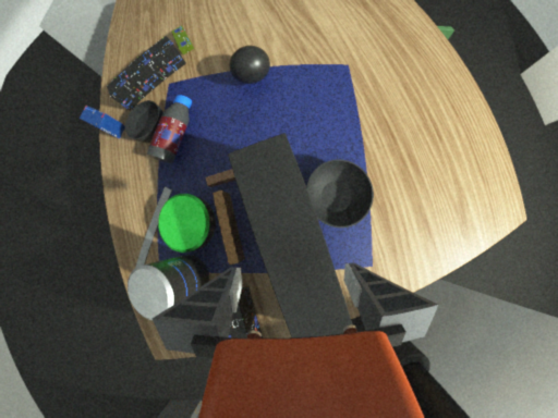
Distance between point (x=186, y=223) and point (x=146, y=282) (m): 0.110
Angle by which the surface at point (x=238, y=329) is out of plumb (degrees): 90
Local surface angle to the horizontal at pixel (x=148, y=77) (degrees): 90
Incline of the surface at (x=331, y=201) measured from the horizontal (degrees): 0
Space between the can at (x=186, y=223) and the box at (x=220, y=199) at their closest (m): 0.016
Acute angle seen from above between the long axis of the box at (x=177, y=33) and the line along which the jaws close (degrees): 64
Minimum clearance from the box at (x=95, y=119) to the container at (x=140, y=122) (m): 0.029
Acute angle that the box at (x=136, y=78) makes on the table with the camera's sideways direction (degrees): 37
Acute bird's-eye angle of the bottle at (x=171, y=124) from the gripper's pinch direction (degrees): 72
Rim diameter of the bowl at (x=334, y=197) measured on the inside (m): 0.087
